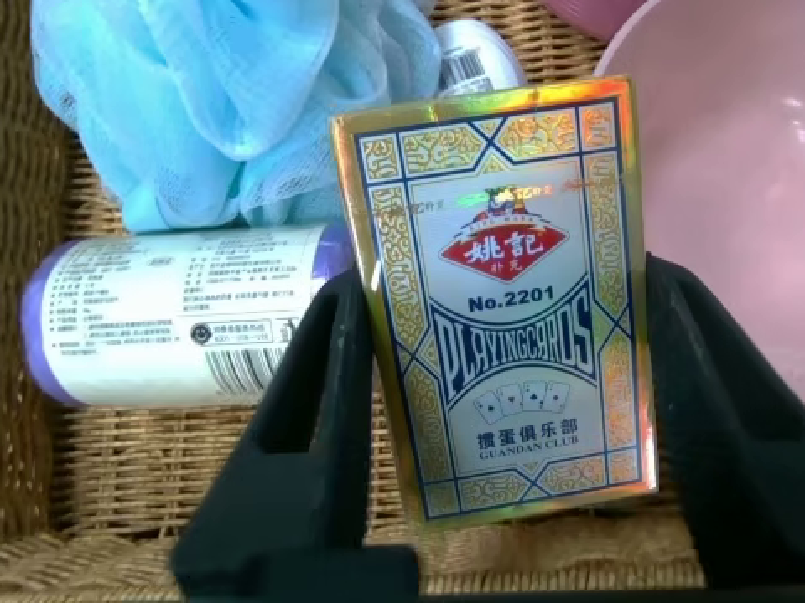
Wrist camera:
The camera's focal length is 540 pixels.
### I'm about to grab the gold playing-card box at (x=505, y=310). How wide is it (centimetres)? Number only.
5.5

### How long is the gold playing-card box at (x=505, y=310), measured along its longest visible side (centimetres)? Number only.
9.0

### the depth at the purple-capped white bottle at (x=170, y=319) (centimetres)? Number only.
17.9

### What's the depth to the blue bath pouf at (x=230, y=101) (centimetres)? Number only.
15.1

